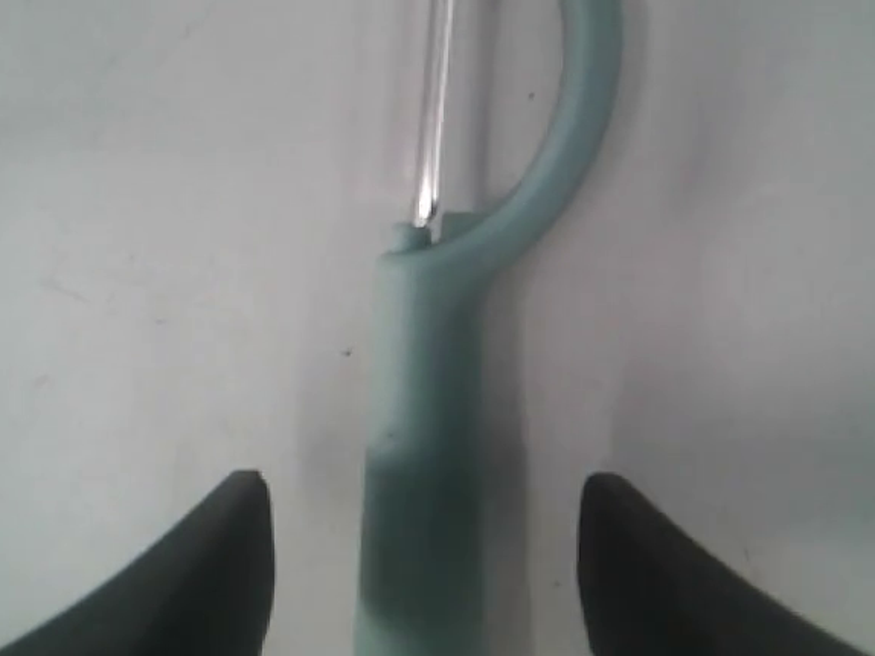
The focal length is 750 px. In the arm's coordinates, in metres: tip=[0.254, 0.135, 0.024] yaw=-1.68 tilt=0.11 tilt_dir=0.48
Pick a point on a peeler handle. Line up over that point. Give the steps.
Peeler handle: pixel (427, 504)
Where the gripper would land: (418, 531)
Offset right in the picture ≈ 0.001 m
Offset up in the picture ≈ 0.006 m
Picture right, in the arm's axes = (cos(yaw), sin(yaw)) = (cos(-1.68), sin(-1.68)) = (-0.109, -0.994)
Picture up, in the arm's axes = (-sin(yaw), cos(yaw)) = (0.994, -0.109)
Move = offset right × picture right + offset up × picture up = 0.001 × (-0.109, -0.994) + 0.006 × (0.994, -0.109) = (0.006, -0.002) m
Goal = tip + move = (0.254, 0.135) + (0.006, -0.002) = (0.260, 0.133) m
Length of the move = √(0.006² + (-0.002)²) = 0.006 m
Lined up to begin with (within 0.02 m)? 0.006 < 0.02, so yes
